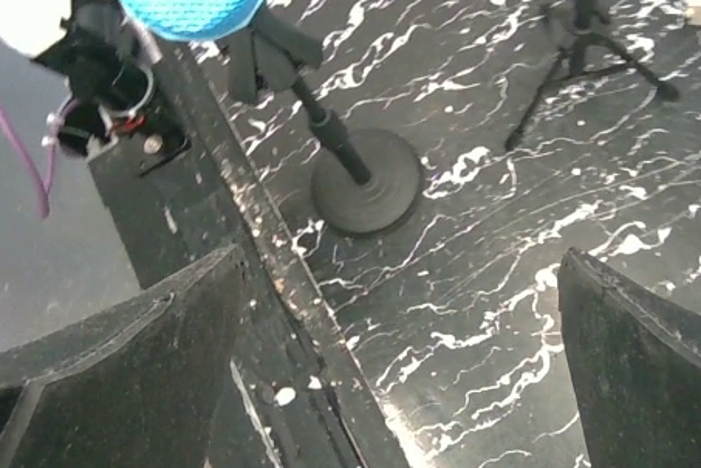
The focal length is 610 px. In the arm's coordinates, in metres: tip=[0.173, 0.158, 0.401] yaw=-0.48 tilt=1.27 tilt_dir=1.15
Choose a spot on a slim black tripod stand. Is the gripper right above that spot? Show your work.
Slim black tripod stand: pixel (587, 20)
Going straight down, the gripper lands at: (493, 385)
Offset right in the image ≈ 0.095 m
Offset up in the image ≈ 0.264 m
Image right, in the arm's axes = (cos(yaw), sin(yaw)) = (cos(-0.48), sin(-0.48)) = (0.887, -0.462)
Image up, in the arm's axes = (-sin(yaw), cos(yaw)) = (0.462, 0.887)
Move = offset right × image right + offset up × image up = 0.095 × (0.887, -0.462) + 0.264 × (0.462, 0.887) = (0.206, 0.190) m
Goal = tip + move = (0.173, 0.158) + (0.206, 0.190) = (0.379, 0.348) m
Distance to move = √(0.206² + 0.190²) = 0.280 m
Lined up (within 0.02 m)? 0.280 ≥ 0.02, so no
